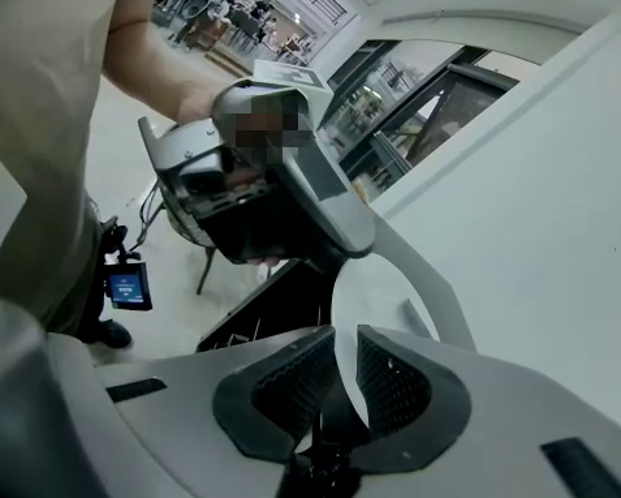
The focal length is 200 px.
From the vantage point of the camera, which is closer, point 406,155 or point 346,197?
point 346,197

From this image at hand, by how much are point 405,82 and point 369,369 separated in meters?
1.981

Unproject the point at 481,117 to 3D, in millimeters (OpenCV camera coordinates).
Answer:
(544, -431, 415)

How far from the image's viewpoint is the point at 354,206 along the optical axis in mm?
103

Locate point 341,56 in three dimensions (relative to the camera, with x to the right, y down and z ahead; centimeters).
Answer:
(39.2, -329.8, 249.4)

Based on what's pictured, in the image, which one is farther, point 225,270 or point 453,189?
point 225,270

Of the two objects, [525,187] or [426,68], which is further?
[426,68]

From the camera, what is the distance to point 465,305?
1.238 ft

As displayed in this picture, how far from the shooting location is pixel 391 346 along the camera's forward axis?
0.264 feet

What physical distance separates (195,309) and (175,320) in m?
0.120

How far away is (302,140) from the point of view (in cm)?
10.2

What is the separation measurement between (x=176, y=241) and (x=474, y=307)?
1.392 metres

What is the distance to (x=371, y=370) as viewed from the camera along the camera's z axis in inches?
3.59

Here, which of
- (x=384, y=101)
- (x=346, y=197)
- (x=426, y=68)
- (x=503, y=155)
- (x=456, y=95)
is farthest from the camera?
(x=384, y=101)

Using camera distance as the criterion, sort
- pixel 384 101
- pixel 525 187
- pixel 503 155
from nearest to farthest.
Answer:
1. pixel 525 187
2. pixel 503 155
3. pixel 384 101

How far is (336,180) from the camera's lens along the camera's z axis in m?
0.102

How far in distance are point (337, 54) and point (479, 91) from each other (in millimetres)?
3065

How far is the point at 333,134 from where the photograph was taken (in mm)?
2012

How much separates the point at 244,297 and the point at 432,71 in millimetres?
2010

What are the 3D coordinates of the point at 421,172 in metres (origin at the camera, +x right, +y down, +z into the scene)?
(0.372, -0.261, 0.574)

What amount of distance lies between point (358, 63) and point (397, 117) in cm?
199.8

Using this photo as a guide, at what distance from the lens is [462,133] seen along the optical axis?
1.529 ft

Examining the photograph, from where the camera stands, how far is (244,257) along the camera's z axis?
0.146 m
